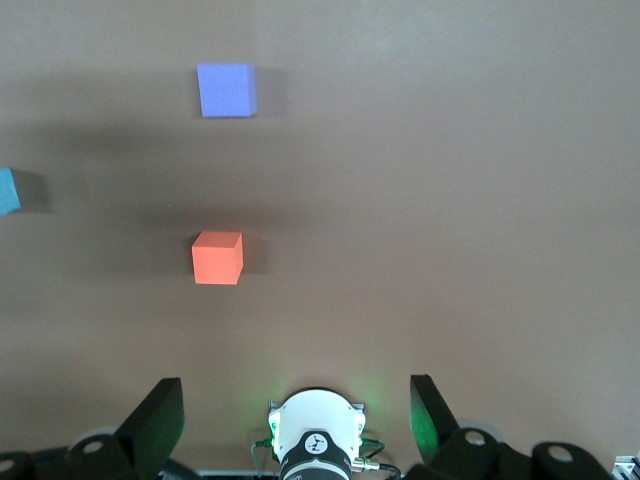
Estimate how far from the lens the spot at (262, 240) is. 60.9 centimeters
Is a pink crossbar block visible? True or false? false
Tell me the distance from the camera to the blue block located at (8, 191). 56.1 centimeters
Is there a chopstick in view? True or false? false
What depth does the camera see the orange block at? 56.1 centimeters
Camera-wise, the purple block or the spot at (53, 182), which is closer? the purple block
